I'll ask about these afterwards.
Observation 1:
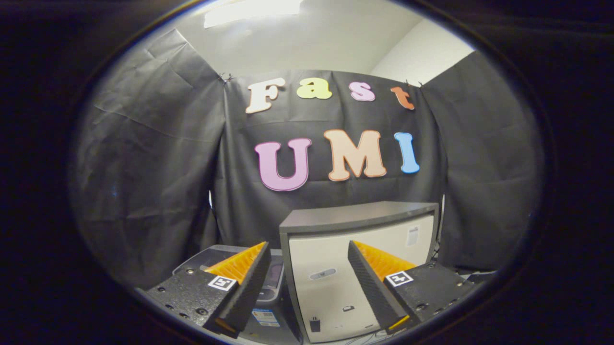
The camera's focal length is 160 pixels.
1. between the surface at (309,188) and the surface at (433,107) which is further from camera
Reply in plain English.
The farther one is the surface at (433,107).
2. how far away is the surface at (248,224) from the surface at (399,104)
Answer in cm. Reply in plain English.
~132.6 cm
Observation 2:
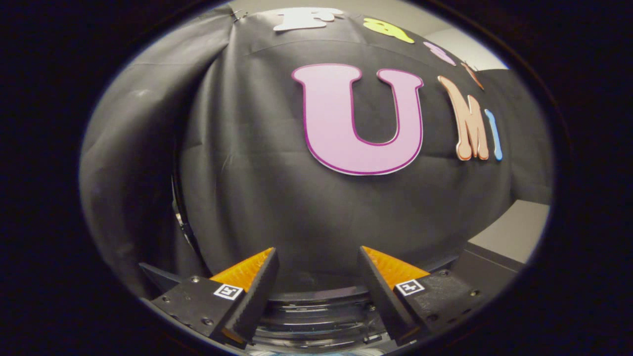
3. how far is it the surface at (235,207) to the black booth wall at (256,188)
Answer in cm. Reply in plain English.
Looks like 5.9 cm.
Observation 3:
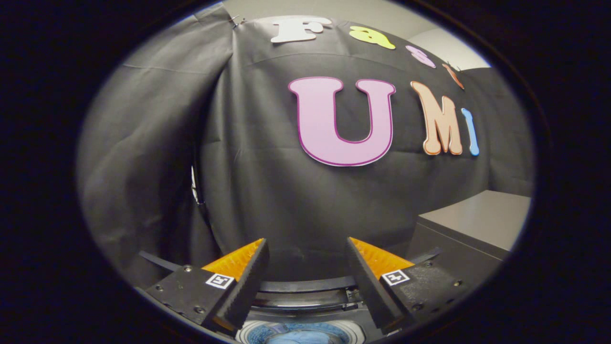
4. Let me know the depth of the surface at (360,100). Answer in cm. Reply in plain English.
It's roughly 35.1 cm from the lens.
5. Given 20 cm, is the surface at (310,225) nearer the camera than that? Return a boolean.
False
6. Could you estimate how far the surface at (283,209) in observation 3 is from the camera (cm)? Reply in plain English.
Roughly 37.7 cm from the viewpoint.
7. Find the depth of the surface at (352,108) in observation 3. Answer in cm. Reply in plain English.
Around 35.6 cm.
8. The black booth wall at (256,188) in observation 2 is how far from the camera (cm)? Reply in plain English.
The depth is 27.9 cm.
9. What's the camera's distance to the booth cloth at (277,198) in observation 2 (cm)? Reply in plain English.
28.7 cm from the camera.
